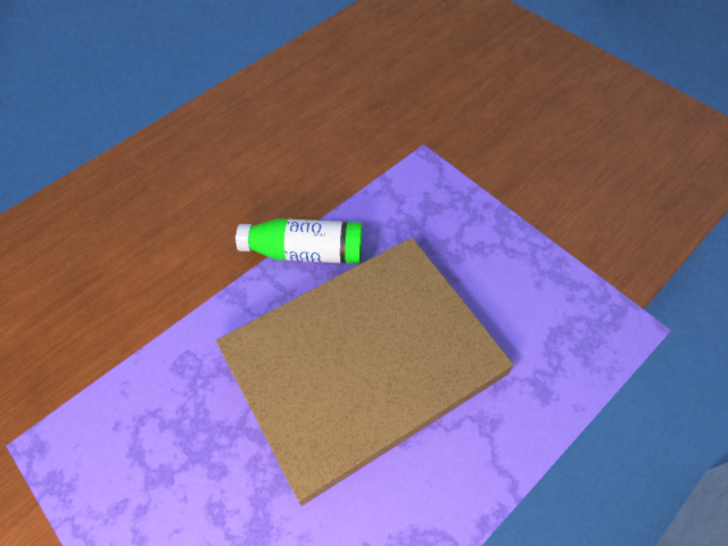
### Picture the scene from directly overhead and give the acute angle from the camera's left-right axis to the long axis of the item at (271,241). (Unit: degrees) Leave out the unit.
4

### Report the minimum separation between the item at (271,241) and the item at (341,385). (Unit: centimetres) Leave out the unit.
0.6

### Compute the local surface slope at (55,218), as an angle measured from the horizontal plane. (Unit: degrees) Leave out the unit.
0

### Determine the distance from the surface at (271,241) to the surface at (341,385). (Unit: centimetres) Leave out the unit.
17.3

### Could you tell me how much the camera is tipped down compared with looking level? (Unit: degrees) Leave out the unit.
59

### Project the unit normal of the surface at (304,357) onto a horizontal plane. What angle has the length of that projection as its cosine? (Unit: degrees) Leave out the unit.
90

